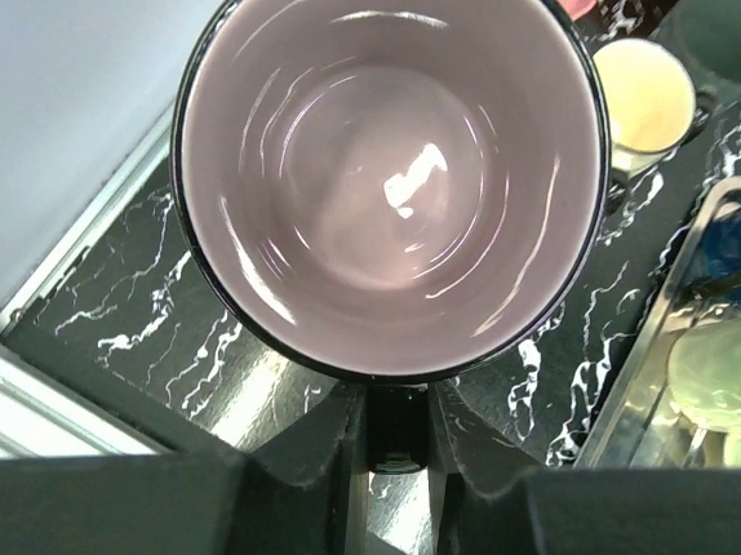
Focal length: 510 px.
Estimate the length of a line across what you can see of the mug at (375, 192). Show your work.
Physical size ~ 9.5 cm
Edges: (174, 192), (606, 192)
Apparent size = 606 - 174 = 432 px
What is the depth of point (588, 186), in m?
0.114
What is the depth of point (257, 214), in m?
0.125
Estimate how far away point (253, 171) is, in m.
0.123
